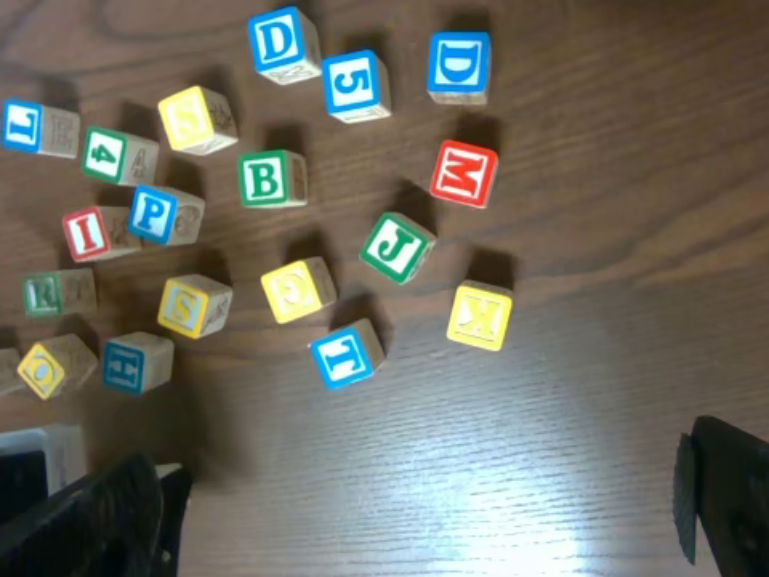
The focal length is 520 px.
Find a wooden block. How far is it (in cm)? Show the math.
Location: (138, 351)
Endpoints: (138, 332), (138, 393)
Size in pixels = 393 − 332 = 61 px
Actual size ≈ 4.1 cm
Distance = focal length × actual size / size in pixels = 520 × 4.1 / 61 = 35.0 cm
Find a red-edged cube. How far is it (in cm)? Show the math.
Location: (468, 162)
Endpoints: (437, 167), (493, 181)
Size in pixels = √((493 − 437)² + (181 − 167)²) = 58 px
Actual size ≈ 3.0 cm
Distance = focal length × actual size / size in pixels = 520 × 3.0 / 58 = 26.9 cm
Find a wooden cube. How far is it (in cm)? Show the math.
Location: (60, 361)
Endpoints: (38, 343), (76, 387)
Size in pixels = √((76 − 38)² + (387 − 343)²) = 58 px
Actual size ≈ 3.9 cm
Distance = focal length × actual size / size in pixels = 520 × 3.9 / 58 = 35.0 cm
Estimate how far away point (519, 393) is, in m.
0.310
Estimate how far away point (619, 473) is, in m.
0.303
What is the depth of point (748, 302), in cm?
27.7
